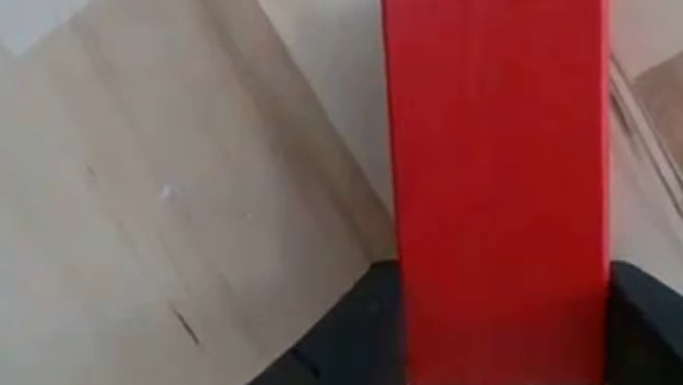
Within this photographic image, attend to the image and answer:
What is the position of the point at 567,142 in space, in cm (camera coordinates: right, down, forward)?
(3.0, -0.7, 8.8)

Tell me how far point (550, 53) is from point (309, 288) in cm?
5.3

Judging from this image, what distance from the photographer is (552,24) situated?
0.277 ft

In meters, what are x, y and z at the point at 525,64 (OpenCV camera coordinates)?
(0.024, -0.017, 0.086)

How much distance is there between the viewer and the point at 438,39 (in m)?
0.087

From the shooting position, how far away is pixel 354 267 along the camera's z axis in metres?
0.110

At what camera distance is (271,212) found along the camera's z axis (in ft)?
0.364

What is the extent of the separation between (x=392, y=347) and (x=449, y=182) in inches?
0.89

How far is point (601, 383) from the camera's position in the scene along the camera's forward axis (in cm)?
9.2

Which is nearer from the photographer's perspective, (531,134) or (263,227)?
(531,134)

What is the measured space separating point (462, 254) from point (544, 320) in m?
0.015

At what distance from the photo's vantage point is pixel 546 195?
0.090 m

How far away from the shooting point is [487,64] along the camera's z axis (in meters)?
0.086

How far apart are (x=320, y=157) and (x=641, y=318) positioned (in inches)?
2.07

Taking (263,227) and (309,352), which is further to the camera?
(263,227)

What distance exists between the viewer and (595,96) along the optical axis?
0.086m

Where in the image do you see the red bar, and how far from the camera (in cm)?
(500, 172), 9.0 cm
